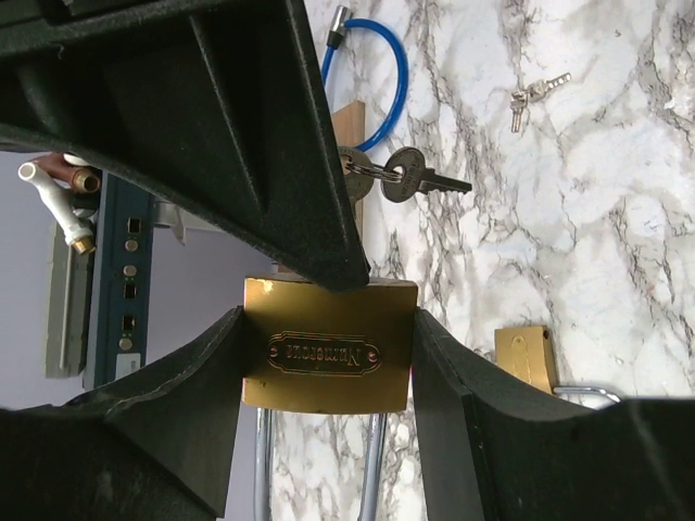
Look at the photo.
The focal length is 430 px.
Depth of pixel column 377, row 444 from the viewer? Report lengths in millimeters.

147 mm

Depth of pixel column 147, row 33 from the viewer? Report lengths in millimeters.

93 mm

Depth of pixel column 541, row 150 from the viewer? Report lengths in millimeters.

409 mm

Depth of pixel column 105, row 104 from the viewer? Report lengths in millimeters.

102 mm

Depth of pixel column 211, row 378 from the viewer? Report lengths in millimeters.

98 mm

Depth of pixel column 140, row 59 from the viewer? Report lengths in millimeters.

102 mm

